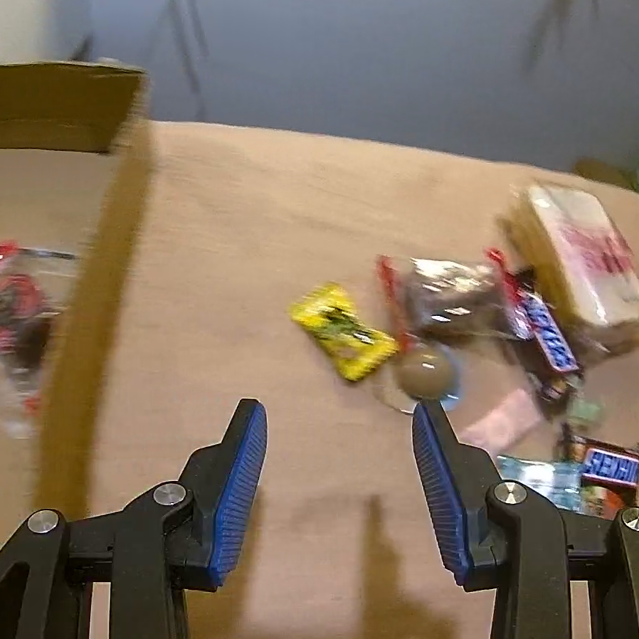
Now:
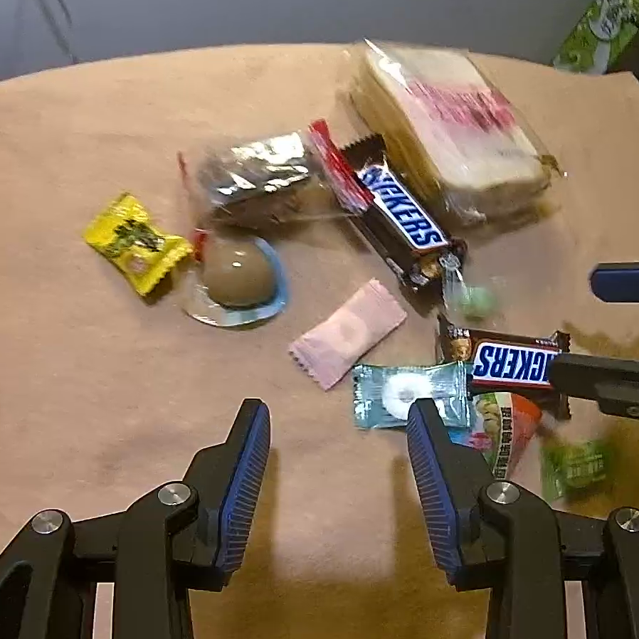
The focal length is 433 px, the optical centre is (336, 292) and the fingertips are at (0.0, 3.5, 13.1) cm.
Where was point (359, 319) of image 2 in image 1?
[507, 419]
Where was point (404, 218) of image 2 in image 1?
[549, 343]
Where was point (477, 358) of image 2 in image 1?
[587, 459]
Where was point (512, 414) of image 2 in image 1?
[604, 504]
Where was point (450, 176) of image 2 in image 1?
[587, 314]
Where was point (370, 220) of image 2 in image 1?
[527, 342]
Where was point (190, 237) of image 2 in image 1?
[395, 336]
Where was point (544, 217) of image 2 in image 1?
[638, 346]
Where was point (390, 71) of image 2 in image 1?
[547, 210]
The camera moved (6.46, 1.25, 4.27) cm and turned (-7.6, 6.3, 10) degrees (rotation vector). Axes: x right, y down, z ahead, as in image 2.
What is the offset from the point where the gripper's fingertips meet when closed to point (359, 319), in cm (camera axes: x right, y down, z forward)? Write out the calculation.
In image 1: (507, 419)
Lens distortion: too large to triangulate
Depth ≈ 18.1 cm
Right of the camera = (x − centre x) × depth ÷ focal length = (359 − 336) × 18.1 ÷ 433 = 1.0 cm
Down from the camera = (y − centre y) × depth ÷ focal length = (319 − 292) × 18.1 ÷ 433 = 1.1 cm
From the fingertips = (right, down, depth) − fingertips = (1.0, 1.1, 18.1) − (0.0, 3.5, 13.1) = (1.0, -2.4, 5.0) cm
Between the fingers? no
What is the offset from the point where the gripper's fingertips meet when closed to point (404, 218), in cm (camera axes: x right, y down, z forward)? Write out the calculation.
In image 1: (549, 343)
Lens distortion: too large to triangulate
Depth ≈ 18.7 cm
Right of the camera = (x − centre x) × depth ÷ focal length = (404 − 336) × 18.7 ÷ 433 = 2.9 cm
Down from the camera = (y − centre y) × depth ÷ focal length = (218 − 292) × 18.7 ÷ 433 = -3.2 cm
From the fingertips = (right, down, depth) − fingertips = (2.9, -3.2, 18.7) − (0.0, 3.5, 13.1) = (2.9, -6.7, 5.6) cm
Between the fingers? no
